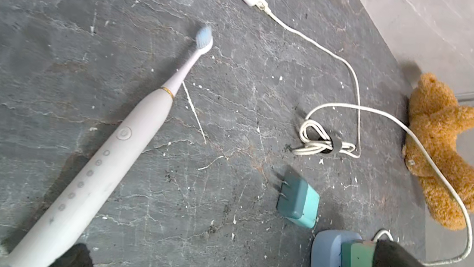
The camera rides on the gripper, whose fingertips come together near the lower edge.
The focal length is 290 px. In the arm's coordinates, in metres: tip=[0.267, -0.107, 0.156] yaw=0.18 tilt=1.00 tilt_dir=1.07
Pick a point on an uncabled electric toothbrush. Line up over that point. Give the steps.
Uncabled electric toothbrush: pixel (108, 164)
Spot straight below the gripper: (235, 263)
Error right in the picture ≈ 0.003 m
Error up in the picture ≈ 0.034 m
Picture right, in the arm's axes = (cos(yaw), sin(yaw)) = (cos(0.18), sin(0.18)) = (0.984, 0.179)
Picture up, in the arm's axes = (-sin(yaw), cos(yaw)) = (-0.179, 0.984)
Move = error right × picture right + error up × picture up = 0.003 × (0.984, 0.179) + 0.034 × (-0.179, 0.984) = (-0.003, 0.034) m
Target = tip + move = (0.267, -0.107) + (-0.003, 0.034) = (0.264, -0.073) m
Distance to move = √((-0.003)² + 0.034²) = 0.034 m
Lined up already (within 0.02 m)? 0.034 ≥ 0.02, so no
